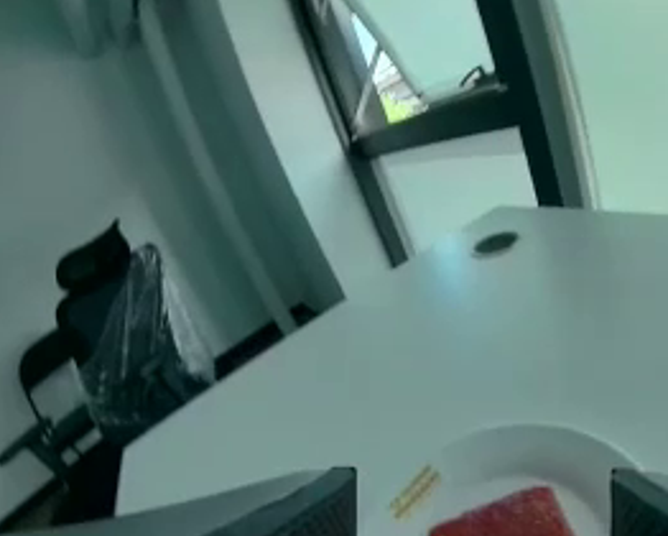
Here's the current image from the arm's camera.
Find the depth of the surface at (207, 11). 1425 millimeters
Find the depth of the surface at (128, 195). 2131 millimeters
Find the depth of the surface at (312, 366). 371 millimeters
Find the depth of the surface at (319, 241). 1518 millimeters
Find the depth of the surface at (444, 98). 1343 millimeters
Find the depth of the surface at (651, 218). 297 millimeters
